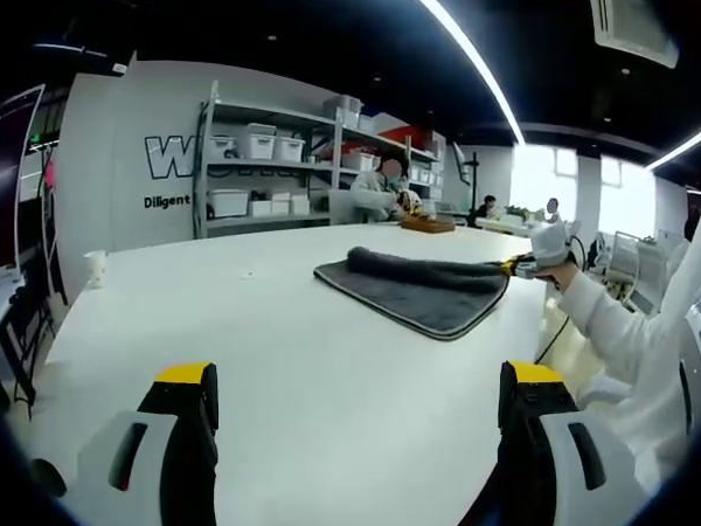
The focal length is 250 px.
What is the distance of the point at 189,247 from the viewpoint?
0.836 m

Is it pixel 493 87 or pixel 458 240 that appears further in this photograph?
pixel 493 87

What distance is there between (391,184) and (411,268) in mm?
1474

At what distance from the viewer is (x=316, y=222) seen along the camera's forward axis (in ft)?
10.828

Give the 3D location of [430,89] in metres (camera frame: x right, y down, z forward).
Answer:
(1.323, -2.882, 3.220)

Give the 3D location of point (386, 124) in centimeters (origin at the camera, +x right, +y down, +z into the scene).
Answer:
(67.3, -264.0, 416.7)

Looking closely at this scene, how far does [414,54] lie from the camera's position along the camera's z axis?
2317 millimetres

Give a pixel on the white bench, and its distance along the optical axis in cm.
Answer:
(269,351), 29.5 cm

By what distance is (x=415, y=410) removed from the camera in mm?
208

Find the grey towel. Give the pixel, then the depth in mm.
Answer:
(422,290), 498 mm

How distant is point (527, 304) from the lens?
17.53 inches

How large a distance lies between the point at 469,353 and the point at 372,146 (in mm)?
3938

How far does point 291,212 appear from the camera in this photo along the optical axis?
2791 mm

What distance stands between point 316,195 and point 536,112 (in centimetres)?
468.4

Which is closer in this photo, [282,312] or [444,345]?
[444,345]

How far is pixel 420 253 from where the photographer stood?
897 millimetres

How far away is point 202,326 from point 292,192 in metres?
3.037

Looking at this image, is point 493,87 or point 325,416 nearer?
point 325,416

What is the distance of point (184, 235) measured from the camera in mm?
2213
